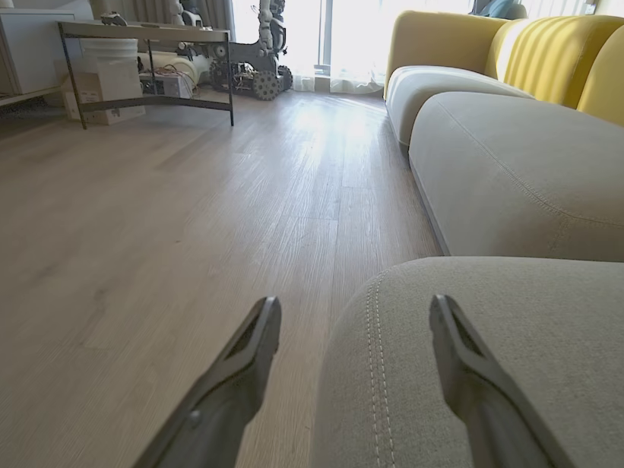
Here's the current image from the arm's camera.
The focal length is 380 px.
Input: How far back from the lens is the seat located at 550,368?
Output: 0.22m
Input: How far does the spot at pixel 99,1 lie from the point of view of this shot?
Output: 2.49m
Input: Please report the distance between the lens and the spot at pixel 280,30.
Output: 3.02m
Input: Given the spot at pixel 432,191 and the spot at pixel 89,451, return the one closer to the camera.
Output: The spot at pixel 89,451
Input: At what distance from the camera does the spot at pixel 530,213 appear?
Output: 0.55m
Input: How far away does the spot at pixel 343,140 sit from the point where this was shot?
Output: 2.11m
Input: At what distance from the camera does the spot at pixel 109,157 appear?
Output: 1.69m
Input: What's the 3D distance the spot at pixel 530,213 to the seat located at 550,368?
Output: 0.39m
